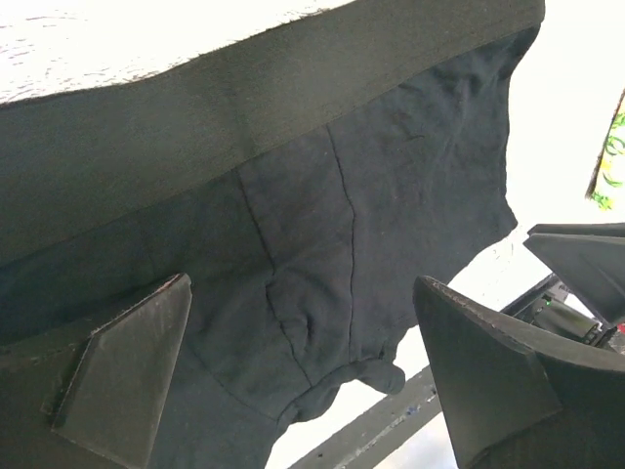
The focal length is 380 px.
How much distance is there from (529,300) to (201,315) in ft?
1.36

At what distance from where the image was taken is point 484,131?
233 mm

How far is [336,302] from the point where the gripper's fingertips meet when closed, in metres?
0.08

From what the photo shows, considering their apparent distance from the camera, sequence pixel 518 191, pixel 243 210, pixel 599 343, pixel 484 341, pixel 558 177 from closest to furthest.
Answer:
pixel 484 341 → pixel 243 210 → pixel 518 191 → pixel 558 177 → pixel 599 343

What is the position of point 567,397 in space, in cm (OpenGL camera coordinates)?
(4.4, -2.7, -6.3)

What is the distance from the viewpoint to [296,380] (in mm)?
219

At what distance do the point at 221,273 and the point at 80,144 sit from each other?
0.07 m

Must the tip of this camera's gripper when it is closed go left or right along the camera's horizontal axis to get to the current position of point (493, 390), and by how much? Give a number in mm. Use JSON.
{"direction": "right", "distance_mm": 45}

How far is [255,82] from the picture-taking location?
135mm

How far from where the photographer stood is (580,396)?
2.37 inches

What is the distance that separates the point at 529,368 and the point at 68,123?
0.427 feet

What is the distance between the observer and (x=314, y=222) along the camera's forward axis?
18.3 cm

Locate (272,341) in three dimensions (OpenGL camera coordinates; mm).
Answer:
(-17, -54, -202)

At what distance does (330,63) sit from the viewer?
0.15 m

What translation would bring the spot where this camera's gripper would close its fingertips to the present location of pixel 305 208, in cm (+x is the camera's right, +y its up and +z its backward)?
(0.2, 3.1, -2.7)

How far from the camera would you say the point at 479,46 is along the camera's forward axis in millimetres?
194

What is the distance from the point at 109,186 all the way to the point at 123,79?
33 millimetres

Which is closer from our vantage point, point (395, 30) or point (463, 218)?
point (395, 30)

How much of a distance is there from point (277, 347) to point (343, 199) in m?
0.09

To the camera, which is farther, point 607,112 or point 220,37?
point 607,112

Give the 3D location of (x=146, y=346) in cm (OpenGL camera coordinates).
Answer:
(-4.6, -3.1, -11.0)

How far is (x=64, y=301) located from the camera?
0.428 ft

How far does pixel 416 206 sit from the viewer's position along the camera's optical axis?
0.23 m

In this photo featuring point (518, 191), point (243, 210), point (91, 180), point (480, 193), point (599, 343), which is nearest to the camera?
point (91, 180)

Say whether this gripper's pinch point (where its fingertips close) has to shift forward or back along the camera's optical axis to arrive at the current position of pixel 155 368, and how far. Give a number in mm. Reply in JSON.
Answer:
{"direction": "back", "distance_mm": 32}

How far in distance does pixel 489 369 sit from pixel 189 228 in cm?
10.9

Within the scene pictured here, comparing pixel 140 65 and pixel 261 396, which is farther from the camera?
pixel 261 396
